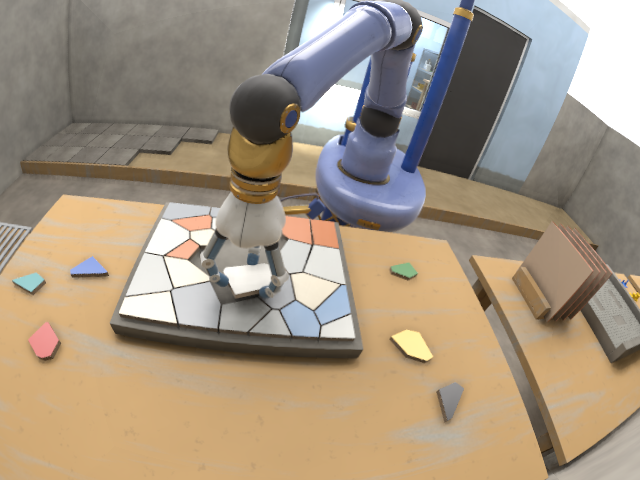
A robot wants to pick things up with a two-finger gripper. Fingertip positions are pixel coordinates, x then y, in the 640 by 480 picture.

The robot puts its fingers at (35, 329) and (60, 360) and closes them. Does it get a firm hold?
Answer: Yes

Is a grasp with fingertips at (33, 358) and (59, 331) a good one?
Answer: Yes

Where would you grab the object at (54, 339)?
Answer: [[25, 341], [65, 346]]

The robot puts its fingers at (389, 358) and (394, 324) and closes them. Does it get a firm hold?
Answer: No

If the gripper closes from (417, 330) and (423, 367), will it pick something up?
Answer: Yes

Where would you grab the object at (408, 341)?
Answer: [[396, 356], [420, 329]]

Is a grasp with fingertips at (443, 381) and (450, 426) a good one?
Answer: Yes

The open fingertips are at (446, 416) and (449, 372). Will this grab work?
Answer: No

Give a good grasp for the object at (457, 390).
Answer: [[430, 390], [460, 409]]

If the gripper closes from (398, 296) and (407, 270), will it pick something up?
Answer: No

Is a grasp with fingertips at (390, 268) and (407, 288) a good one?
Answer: No

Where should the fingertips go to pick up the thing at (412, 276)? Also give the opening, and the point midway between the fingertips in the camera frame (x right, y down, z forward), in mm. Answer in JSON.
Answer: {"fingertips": [[395, 264], [411, 283]], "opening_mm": 61, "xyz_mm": [181, 73, 641]}

